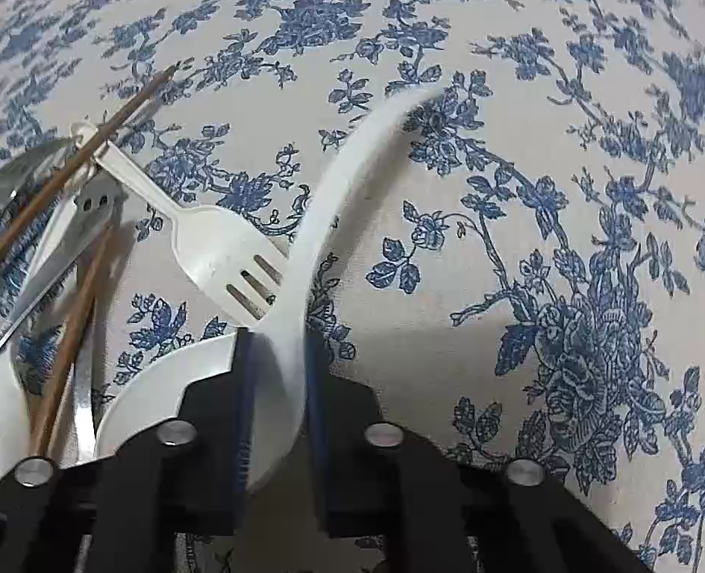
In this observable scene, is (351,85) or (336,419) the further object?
(351,85)

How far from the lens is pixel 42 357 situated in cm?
13.2

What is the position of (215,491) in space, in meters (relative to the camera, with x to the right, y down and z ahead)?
(-0.021, 0.035, 0.070)

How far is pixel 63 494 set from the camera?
6.1cm

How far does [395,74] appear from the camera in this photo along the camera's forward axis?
0.639ft

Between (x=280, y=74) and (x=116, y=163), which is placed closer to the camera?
(x=116, y=163)

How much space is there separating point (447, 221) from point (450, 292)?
0.089 feet

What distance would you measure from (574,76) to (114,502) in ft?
0.803

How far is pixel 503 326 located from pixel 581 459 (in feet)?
0.161

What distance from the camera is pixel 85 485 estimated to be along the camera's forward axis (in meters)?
0.065

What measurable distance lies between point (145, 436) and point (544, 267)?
129 mm

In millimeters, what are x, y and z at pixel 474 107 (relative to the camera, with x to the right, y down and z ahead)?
(55, -75, 184)

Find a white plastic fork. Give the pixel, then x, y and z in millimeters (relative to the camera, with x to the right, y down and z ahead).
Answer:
(207, 245), at (-43, -12, 130)

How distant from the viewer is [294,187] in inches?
6.48

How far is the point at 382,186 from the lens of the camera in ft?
0.537

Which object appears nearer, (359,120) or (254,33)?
(359,120)

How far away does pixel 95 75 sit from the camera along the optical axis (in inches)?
8.14

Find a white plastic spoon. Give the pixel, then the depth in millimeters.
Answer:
(318, 215), 142 millimeters

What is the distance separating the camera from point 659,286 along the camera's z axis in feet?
0.468
